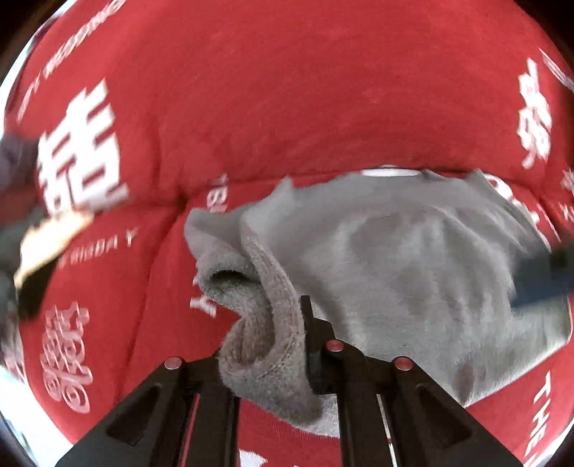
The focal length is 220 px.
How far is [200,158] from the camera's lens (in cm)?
26.6

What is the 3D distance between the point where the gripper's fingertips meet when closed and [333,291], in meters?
0.053

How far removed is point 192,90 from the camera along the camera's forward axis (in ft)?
0.672

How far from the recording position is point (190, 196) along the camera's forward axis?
32.9 centimetres

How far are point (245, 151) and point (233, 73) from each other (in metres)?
0.103

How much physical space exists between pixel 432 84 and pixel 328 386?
312 millimetres

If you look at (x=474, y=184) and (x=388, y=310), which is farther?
(x=474, y=184)

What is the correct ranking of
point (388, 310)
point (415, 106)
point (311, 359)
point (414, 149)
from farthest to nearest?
point (414, 149), point (415, 106), point (388, 310), point (311, 359)

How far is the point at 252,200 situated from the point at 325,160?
10.8 cm

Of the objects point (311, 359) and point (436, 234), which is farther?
point (436, 234)

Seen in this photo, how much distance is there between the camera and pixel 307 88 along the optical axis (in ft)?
0.670

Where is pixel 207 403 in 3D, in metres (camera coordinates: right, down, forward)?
(-0.024, 0.048, 0.050)

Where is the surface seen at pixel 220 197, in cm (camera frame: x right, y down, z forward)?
(-9.6, -6.5, 30.0)

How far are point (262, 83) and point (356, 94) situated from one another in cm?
10.7

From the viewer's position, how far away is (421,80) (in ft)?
0.572

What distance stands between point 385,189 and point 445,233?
0.335 ft

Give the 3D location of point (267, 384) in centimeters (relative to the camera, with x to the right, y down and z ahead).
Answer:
(-0.7, 4.9, 6.5)

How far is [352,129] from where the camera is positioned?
226 mm

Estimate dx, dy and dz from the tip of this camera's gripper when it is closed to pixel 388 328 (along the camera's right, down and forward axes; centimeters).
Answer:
(7.9, 3.2, 2.1)

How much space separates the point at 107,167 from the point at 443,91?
514 millimetres

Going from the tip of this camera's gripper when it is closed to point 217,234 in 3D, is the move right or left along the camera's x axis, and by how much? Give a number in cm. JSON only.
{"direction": "left", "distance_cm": 5.9}

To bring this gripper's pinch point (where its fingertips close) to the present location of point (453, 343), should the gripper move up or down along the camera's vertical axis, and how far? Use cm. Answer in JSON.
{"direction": "down", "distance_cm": 4.7}

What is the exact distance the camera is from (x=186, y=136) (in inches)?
9.54

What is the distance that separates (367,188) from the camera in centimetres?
25.5

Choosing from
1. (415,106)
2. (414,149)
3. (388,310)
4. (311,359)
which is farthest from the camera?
(414,149)

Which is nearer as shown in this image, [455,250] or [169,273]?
[455,250]

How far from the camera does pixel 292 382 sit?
68 millimetres
